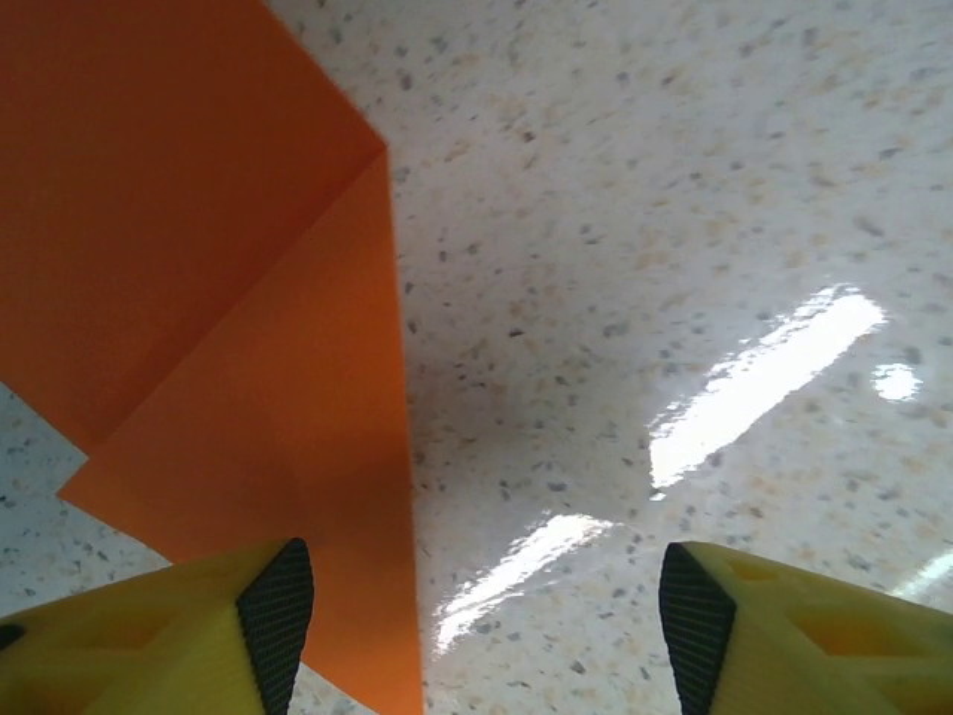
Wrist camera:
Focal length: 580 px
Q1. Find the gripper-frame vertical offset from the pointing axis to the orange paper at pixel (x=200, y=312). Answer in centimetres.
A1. up: 2.4 centimeters

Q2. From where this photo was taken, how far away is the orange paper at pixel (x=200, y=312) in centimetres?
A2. around 12.6 centimeters

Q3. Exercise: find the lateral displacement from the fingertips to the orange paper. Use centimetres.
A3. left: 6.2 centimeters

